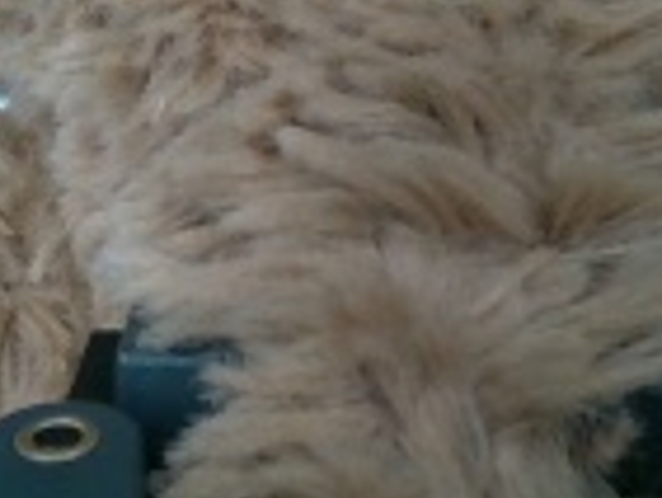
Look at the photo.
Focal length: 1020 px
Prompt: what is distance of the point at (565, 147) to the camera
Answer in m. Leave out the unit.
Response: 0.087

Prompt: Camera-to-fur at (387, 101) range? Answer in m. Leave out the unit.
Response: 0.086

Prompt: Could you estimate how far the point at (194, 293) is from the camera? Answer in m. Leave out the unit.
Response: 0.084

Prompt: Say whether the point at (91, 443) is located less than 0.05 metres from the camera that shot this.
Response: No

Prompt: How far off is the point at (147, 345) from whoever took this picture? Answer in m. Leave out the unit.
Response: 0.084

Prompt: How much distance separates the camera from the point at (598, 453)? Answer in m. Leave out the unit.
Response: 0.081

